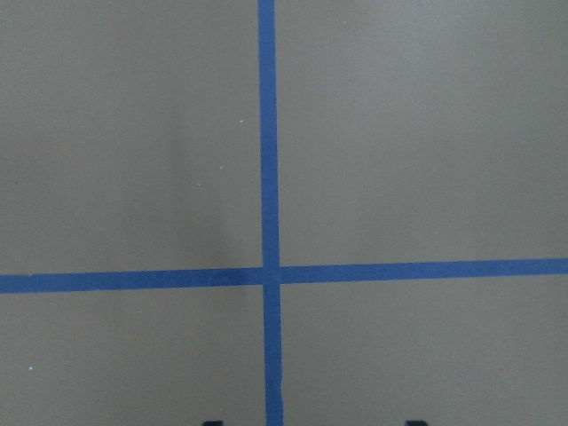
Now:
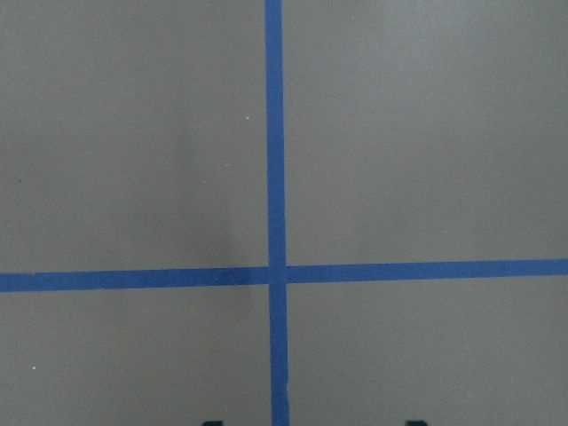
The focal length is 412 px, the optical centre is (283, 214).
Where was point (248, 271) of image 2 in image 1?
[243, 271]
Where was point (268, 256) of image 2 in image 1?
[262, 256]
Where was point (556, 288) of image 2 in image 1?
[548, 288]
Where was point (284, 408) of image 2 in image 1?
[278, 408]
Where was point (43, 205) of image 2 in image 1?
[40, 207]
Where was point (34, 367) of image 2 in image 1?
[31, 368]
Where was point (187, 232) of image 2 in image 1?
[182, 233]
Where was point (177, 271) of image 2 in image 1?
[172, 272]
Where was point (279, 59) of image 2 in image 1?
[272, 63]
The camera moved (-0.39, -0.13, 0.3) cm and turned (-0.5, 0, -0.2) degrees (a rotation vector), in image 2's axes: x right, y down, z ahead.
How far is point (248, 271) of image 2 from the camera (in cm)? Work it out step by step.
Match in image 1: (243, 271)
Lens distortion: small
Corrected for the turn = (243, 271) rotated by (0.5, 0, 0.2) degrees = (243, 267)
Parallax in x = 243 − 248 = -5 px, too small to triangulate
Depth ≈ 23.9 cm
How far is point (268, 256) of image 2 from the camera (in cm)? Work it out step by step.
Match in image 1: (262, 256)
Lens distortion: small
Corrected for the turn = (262, 256) rotated by (0.5, 0, 0.2) degrees = (262, 252)
Parallax in x = 262 − 268 = -6 px, too small to triangulate
Depth ≈ 24.1 cm
